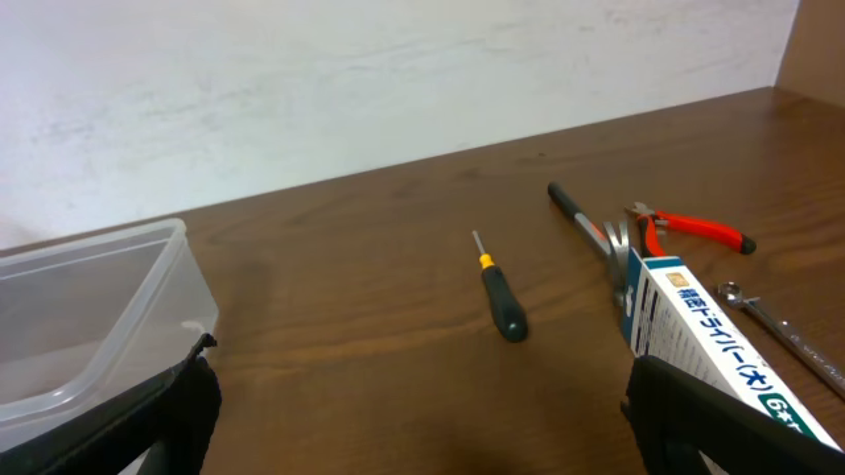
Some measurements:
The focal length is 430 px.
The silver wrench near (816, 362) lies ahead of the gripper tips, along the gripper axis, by 5.0 inches.
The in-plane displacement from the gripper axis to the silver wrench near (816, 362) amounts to 9.2 inches right and 4.0 inches down.
